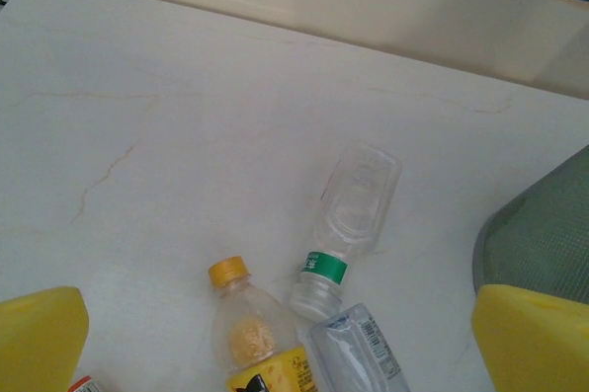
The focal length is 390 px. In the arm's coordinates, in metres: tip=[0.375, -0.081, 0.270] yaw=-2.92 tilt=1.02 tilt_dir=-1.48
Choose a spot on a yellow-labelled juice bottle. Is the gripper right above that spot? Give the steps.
Yellow-labelled juice bottle: pixel (260, 353)
Going straight down, the gripper lands at: (221, 370)
Offset right in the picture ~ 0.026 m
Offset up in the picture ~ 0.009 m
Picture right, in the arm's axes = (cos(yaw), sin(yaw)) = (cos(-2.92), sin(-2.92)) = (-0.976, -0.220)
Picture up, in the arm's axes = (-sin(yaw), cos(yaw)) = (0.220, -0.976)
Move = offset right * picture right + offset up * picture up = 0.026 * (-0.976, -0.220) + 0.009 * (0.220, -0.976) = (-0.023, -0.015) m
Target = tip + move = (0.375, -0.081) + (-0.023, -0.015) = (0.352, -0.096) m
Distance to move = sqrt((-0.023)**2 + (-0.015)**2) = 0.027 m
Lined up (within 0.02 m)? 0.027 >= 0.02, so no
